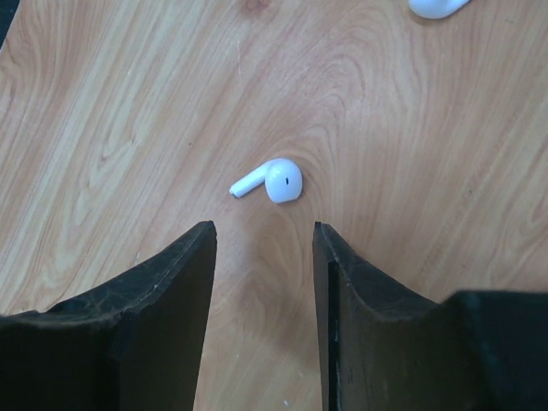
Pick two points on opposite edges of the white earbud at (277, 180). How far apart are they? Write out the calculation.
True size ≈ 2.8 cm
Edge pixels: (238, 180), (301, 180)
Apparent size = 301 − 238 = 63 px
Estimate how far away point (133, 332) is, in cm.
6.7
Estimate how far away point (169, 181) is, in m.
0.181
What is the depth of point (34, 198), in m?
0.198
